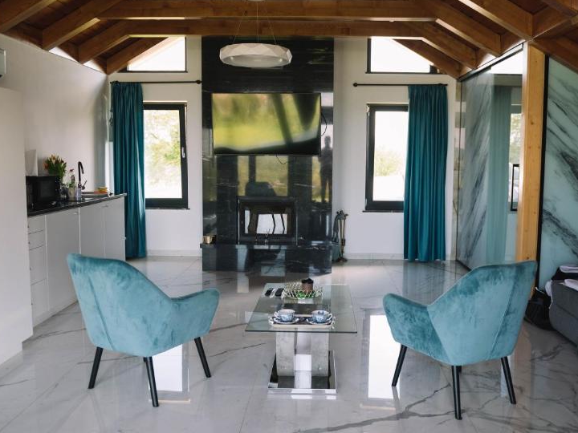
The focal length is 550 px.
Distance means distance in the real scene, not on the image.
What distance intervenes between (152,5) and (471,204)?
4222 mm

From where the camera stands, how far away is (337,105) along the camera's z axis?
23.8 ft

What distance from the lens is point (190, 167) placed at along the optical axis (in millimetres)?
7501

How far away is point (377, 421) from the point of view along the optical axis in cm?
294

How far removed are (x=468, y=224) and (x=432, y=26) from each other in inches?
94.9

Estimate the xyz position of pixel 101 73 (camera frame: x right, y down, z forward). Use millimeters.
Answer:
(-2414, -1851, 7176)

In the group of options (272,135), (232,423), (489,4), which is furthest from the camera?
(272,135)

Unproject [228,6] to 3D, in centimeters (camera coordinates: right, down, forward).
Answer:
(-63, -218, 570)

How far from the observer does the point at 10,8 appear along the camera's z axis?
4.72 m

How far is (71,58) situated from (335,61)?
3210 millimetres

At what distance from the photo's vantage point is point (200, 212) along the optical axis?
7.58 metres

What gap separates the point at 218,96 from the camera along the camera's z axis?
22.1 feet

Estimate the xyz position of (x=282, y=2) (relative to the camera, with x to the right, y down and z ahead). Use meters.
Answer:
(-0.07, -2.23, 5.70)

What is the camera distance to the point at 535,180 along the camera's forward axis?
15.9 feet

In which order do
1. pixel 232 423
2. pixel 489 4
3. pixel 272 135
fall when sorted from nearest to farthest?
pixel 232 423 → pixel 489 4 → pixel 272 135

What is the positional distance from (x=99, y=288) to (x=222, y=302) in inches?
91.3

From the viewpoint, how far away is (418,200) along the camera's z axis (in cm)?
717

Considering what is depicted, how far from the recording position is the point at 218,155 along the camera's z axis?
6.82 m

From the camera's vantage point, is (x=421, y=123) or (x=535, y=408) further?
(x=421, y=123)

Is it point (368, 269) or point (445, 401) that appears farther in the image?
point (368, 269)

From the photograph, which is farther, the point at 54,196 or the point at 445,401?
the point at 54,196

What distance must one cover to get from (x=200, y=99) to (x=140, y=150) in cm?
103

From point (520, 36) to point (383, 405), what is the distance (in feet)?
11.0
